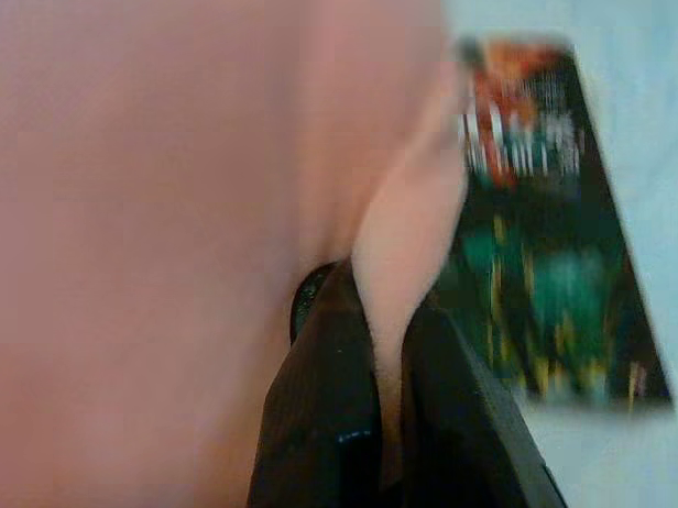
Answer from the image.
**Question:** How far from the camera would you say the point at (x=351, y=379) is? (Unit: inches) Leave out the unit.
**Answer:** 2.4

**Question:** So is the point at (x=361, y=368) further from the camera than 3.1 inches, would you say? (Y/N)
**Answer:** N

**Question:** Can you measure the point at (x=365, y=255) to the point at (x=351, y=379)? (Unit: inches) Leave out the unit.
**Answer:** 1.1

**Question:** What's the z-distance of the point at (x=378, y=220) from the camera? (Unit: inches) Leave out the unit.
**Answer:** 3.4

